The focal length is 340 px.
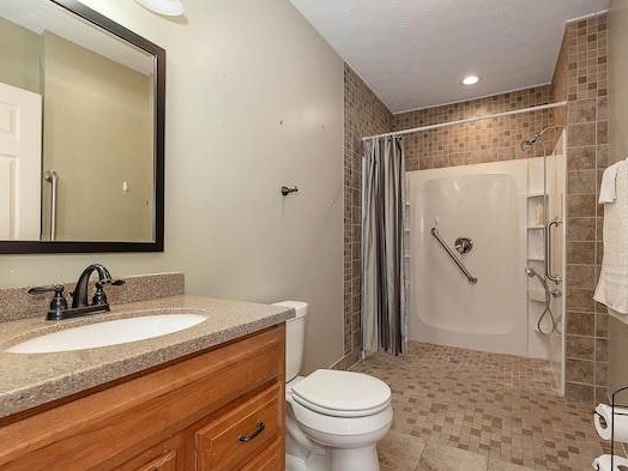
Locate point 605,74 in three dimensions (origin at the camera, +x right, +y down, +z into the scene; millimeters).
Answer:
(1782, -979, 1940)

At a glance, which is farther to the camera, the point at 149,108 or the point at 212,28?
the point at 212,28

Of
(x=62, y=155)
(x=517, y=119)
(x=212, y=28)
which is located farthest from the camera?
(x=517, y=119)

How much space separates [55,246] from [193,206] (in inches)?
19.1

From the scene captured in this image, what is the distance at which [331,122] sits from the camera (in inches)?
94.9

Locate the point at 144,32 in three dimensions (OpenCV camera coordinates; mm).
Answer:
(-605, -728, 1243)

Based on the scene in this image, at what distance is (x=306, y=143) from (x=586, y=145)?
1731 millimetres

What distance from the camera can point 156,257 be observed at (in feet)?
4.17

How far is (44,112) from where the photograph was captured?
1020mm

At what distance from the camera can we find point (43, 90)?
1.02m

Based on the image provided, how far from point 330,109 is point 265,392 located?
1.99 metres

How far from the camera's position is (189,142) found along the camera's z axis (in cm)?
138

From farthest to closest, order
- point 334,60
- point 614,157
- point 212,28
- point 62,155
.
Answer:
point 334,60 > point 614,157 > point 212,28 > point 62,155

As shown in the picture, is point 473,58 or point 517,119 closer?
point 473,58

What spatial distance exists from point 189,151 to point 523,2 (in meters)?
2.09

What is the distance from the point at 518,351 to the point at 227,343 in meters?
2.93

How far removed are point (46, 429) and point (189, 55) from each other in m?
1.34

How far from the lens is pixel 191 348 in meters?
0.73

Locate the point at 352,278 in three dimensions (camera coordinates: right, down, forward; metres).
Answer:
(0.32, 0.35, 2.68)

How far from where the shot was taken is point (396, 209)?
2.63 meters

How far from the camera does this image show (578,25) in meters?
2.04

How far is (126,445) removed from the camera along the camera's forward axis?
0.62 meters
